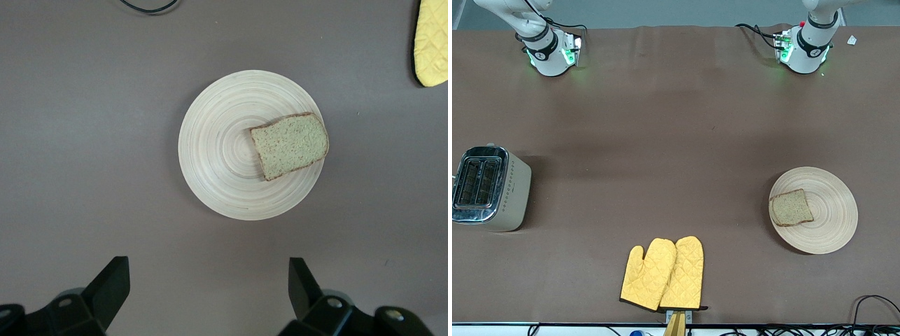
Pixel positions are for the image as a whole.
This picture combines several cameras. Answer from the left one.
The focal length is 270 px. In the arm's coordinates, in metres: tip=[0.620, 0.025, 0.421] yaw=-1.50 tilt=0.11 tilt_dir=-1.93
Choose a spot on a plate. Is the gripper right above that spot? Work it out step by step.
Plate: at (216, 148)
Going straight down, the gripper lands at: (202, 175)
Offset right in the image: about 0.031 m
Offset up in the image: about 0.056 m
Image right, in the arm's axes = (cos(yaw), sin(yaw)) = (cos(-1.50), sin(-1.50)) = (0.071, -0.997)
Image up, in the arm's axes = (-sin(yaw), cos(yaw)) = (0.997, 0.071)
Move = offset right * image right + offset up * image up = 0.031 * (0.071, -0.997) + 0.056 * (0.997, 0.071) = (0.058, -0.027) m
Goal = tip + move = (0.620, 0.025) + (0.058, -0.027) = (0.678, -0.002) m
Distance to move = sqrt(0.058^2 + (-0.027)^2) = 0.064 m
Lined up (within 0.02 m)? 0.064 >= 0.02, so no
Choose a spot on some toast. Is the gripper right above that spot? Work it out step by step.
Toast: at (288, 145)
Going straight down, the gripper lands at: (202, 175)
Offset right in the image: about 0.177 m
Offset up in the image: about 0.061 m
Image right, in the arm's axes = (cos(yaw), sin(yaw)) = (cos(-1.50), sin(-1.50)) = (0.071, -0.997)
Image up, in the arm's axes = (-sin(yaw), cos(yaw)) = (0.997, 0.071)
Move = offset right * image right + offset up * image up = 0.177 * (0.071, -0.997) + 0.061 * (0.997, 0.071) = (0.073, -0.172) m
Goal = tip + move = (0.620, 0.025) + (0.073, -0.172) = (0.693, -0.147) m
Distance to move = sqrt(0.073^2 + (-0.172)^2) = 0.187 m
Lined up (within 0.02 m)? 0.187 >= 0.02, so no
